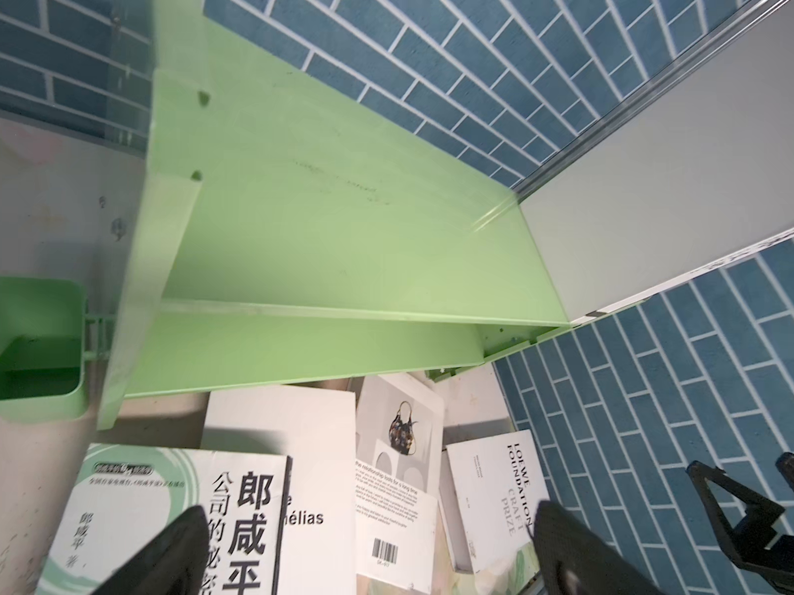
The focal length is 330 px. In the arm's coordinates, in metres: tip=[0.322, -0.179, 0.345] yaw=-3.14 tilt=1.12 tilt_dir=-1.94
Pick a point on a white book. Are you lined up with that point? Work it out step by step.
White book: pixel (282, 420)
Going straight down, the gripper lands at: (276, 525)
Gap right in the picture ≈ 0.092 m
Gap up in the picture ≈ 0.107 m
Picture right, in the arm's axes = (cos(yaw), sin(yaw)) = (cos(-3.14), sin(-3.14)) = (-1.000, -0.002)
Picture up, in the arm's axes = (-sin(yaw), cos(yaw)) = (0.002, -1.000)
Move = gap right × picture right + gap up × picture up = 0.092 × (-1.000, -0.002) + 0.107 × (0.002, -1.000) = (-0.092, -0.107) m
Target = tip + move = (0.322, -0.179) + (-0.092, -0.107) = (0.230, -0.286) m
Length of the move = √((-0.092)² + (-0.107)²) = 0.141 m
Lined up (within 0.02 m)? 0.141 ≥ 0.02, so no
